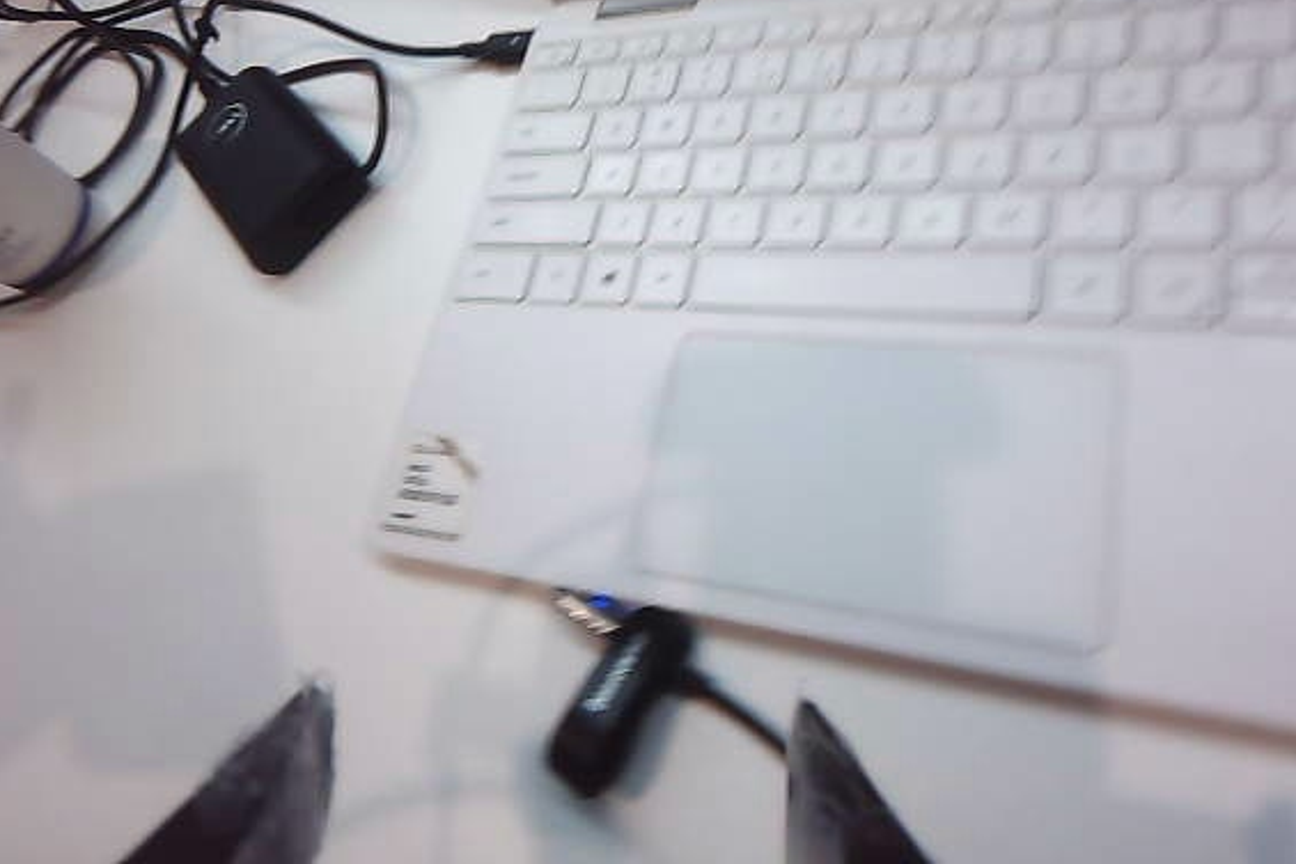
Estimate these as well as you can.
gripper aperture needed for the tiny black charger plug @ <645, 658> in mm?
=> Approx. 16 mm
